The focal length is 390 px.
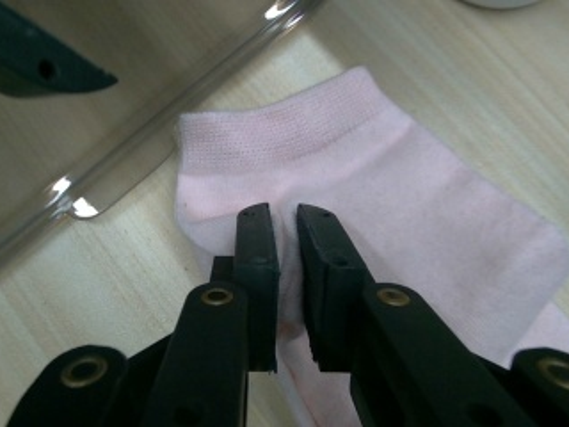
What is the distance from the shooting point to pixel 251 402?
0.335 ft

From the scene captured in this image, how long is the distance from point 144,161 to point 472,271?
103 millimetres

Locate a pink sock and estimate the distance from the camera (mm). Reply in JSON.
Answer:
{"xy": [415, 205], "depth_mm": 111}

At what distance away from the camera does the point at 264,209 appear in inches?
3.92

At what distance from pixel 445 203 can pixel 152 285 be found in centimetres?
9.1

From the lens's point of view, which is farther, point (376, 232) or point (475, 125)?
point (475, 125)

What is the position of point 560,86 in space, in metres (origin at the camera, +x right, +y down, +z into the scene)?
(0.092, -0.042, 0.137)

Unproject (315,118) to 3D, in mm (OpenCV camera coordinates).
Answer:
(9, -28, 113)

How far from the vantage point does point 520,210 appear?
110mm

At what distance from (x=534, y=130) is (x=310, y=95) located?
78 mm

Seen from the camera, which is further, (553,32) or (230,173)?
(553,32)

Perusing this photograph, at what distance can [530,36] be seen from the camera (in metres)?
0.14

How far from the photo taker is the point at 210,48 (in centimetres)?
13.2

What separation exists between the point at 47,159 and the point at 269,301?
0.322ft

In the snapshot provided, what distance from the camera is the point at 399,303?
6.8cm

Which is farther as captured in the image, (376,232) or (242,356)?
(376,232)

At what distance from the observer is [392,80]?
13.4cm

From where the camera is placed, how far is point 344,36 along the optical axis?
13.5 centimetres
